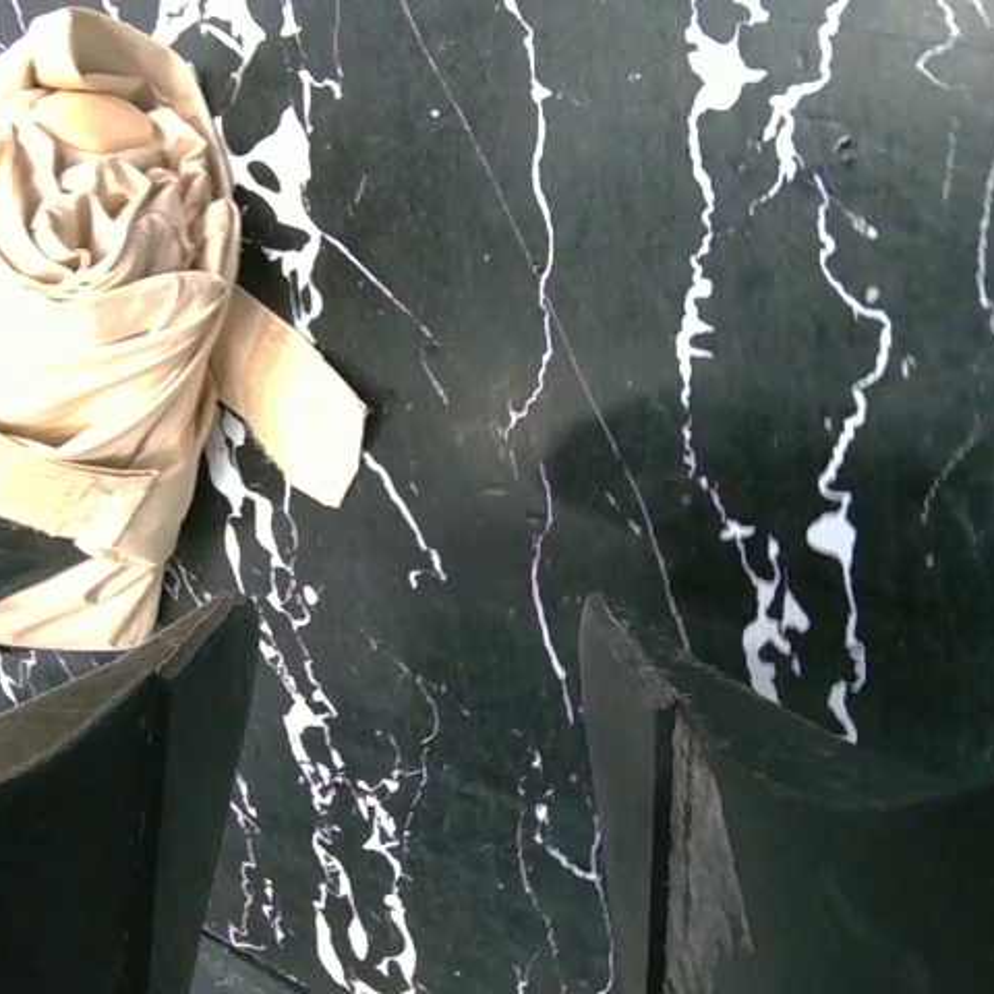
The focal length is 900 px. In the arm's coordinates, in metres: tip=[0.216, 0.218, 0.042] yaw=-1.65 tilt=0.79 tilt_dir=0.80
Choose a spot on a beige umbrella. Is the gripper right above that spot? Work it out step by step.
Beige umbrella: at (61, 332)
Spot straight below the gripper: (520, 545)
Error right in the picture ≈ -0.066 m
Error up in the picture ≈ 0.042 m
Picture right, in the arm's axes = (cos(yaw), sin(yaw)) = (cos(-1.65), sin(-1.65)) = (-0.079, -0.997)
Picture up, in the arm's axes = (-sin(yaw), cos(yaw)) = (0.997, -0.079)
Move = error right × picture right + error up × picture up = -0.066 × (-0.079, -0.997) + 0.042 × (0.997, -0.079) = (0.047, 0.062) m
Goal = tip + move = (0.216, 0.218) + (0.047, 0.062) = (0.263, 0.280) m
Distance to move = √(0.047² + 0.062²) = 0.078 m
Lined up (within 0.02 m)? 0.078 ≥ 0.02, so no
